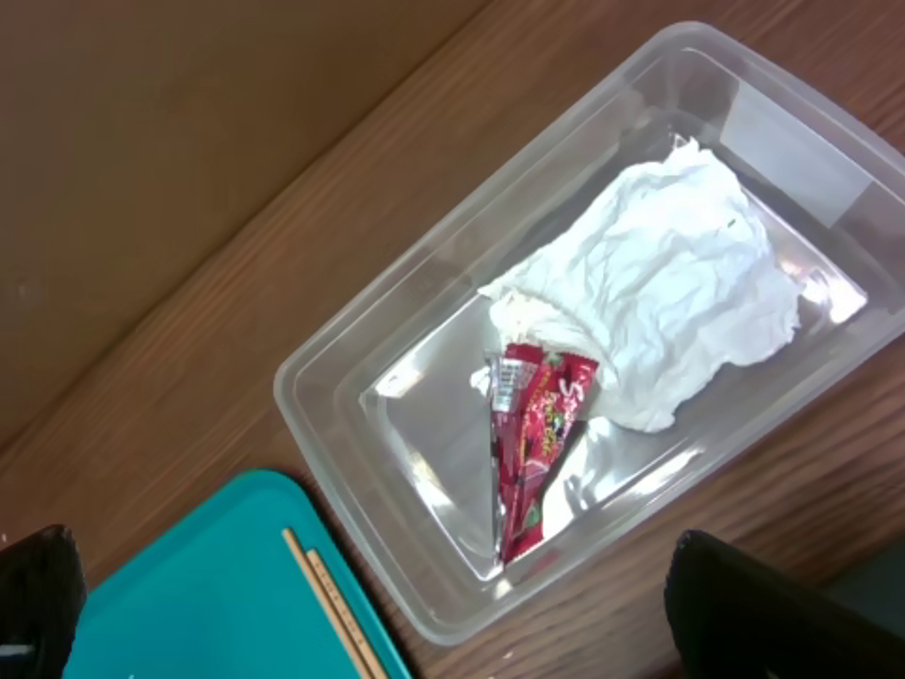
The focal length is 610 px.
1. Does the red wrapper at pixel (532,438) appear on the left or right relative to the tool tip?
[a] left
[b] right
[b]
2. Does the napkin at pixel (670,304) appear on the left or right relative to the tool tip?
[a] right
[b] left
[a]
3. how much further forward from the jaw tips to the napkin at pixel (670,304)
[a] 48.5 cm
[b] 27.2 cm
[b]
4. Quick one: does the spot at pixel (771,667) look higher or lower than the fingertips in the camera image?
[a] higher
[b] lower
[b]
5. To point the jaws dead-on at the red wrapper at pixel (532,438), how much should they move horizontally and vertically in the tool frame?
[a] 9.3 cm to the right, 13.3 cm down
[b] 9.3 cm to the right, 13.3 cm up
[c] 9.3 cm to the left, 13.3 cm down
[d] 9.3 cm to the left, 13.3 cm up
[a]
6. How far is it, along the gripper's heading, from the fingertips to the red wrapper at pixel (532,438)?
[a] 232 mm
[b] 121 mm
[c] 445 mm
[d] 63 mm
[a]
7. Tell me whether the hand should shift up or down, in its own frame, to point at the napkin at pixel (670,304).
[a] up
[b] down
[b]
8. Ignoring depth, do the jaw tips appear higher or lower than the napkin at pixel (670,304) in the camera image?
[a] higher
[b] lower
[b]
